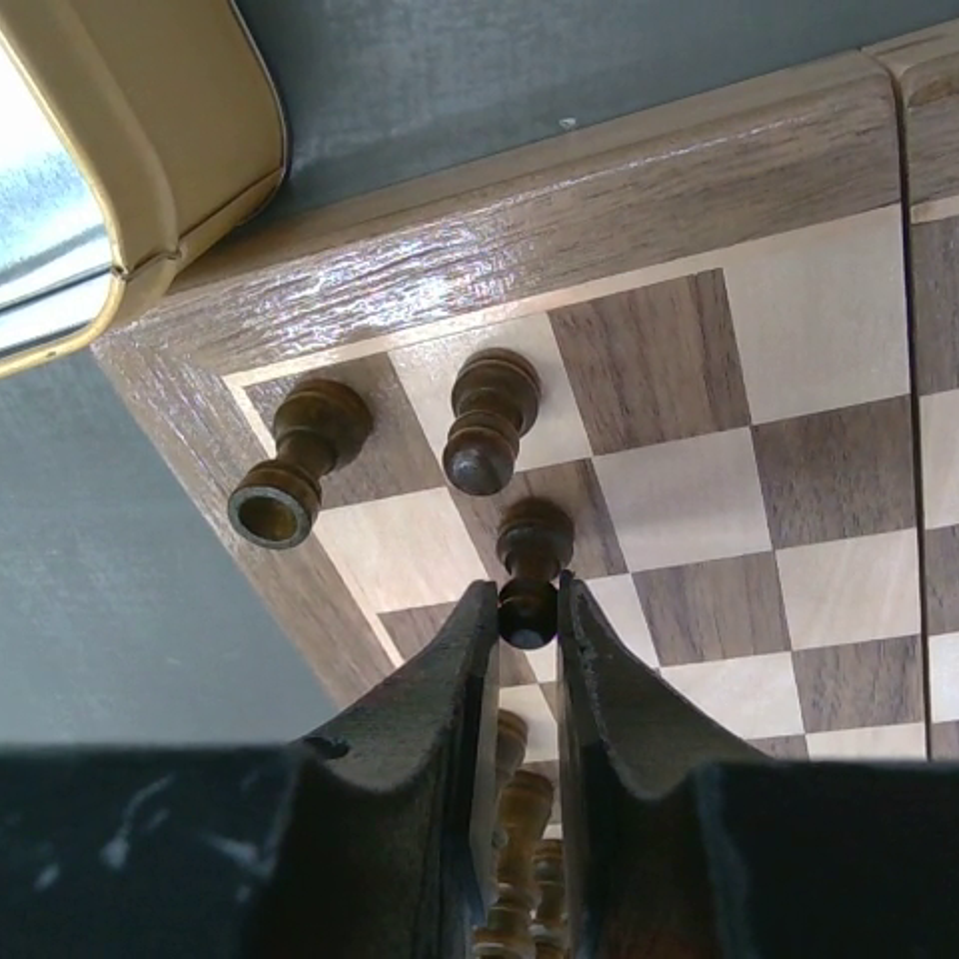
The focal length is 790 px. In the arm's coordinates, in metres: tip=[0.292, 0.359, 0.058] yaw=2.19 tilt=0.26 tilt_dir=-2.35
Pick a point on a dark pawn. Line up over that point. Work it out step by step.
Dark pawn: at (534, 536)
Going straight down, the gripper lands at: (531, 592)
Error right in the image ≈ 0.000 m
Error up in the image ≈ 0.006 m
Image right, in the arm's axes = (cos(yaw), sin(yaw)) = (cos(2.19), sin(2.19)) = (-0.580, 0.814)
Image up, in the arm's axes = (-sin(yaw), cos(yaw)) = (-0.814, -0.580)
Move = error right × image right + error up × image up = 0.000 × (-0.580, 0.814) + 0.006 × (-0.814, -0.580) = (-0.005, -0.003) m
Target = tip + move = (0.292, 0.359) + (-0.005, -0.003) = (0.287, 0.356) m
Length of the move = √((-0.005)² + (-0.003)²) = 0.006 m
Lined up to begin with (within 0.02 m)? 0.006 < 0.02, so yes
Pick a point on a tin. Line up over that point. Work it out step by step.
Tin: at (152, 140)
Going straight down, the gripper lands at: (531, 592)
Error right in the image ≈ -0.049 m
Error up in the image ≈ 0.081 m
Image right, in the arm's axes = (cos(yaw), sin(yaw)) = (cos(2.19), sin(2.19)) = (-0.580, 0.814)
Image up, in the arm's axes = (-sin(yaw), cos(yaw)) = (-0.814, -0.580)
Move = error right × image right + error up × image up = -0.049 × (-0.580, 0.814) + 0.081 × (-0.814, -0.580) = (-0.038, -0.087) m
Target = tip + move = (0.292, 0.359) + (-0.038, -0.087) = (0.254, 0.272) m
Length of the move = √((-0.038)² + (-0.087)²) = 0.095 m
Lined up to begin with (within 0.02 m)? 0.095 ≥ 0.02, so no
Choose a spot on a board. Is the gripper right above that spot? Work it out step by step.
Board: at (572, 180)
Going straight down, the gripper lands at: (531, 592)
Error right in the image ≈ 0.005 m
Error up in the image ≈ 0.071 m
Image right, in the arm's axes = (cos(yaw), sin(yaw)) = (cos(2.19), sin(2.19)) = (-0.580, 0.814)
Image up, in the arm's axes = (-sin(yaw), cos(yaw)) = (-0.814, -0.580)
Move = error right × image right + error up × image up = 0.005 × (-0.580, 0.814) + 0.071 × (-0.814, -0.580) = (-0.061, -0.037) m
Target = tip + move = (0.292, 0.359) + (-0.061, -0.037) = (0.231, 0.322) m
Length of the move = √((-0.061)² + (-0.037)²) = 0.071 m
Lined up (within 0.02 m)? 0.071 ≥ 0.02, so no
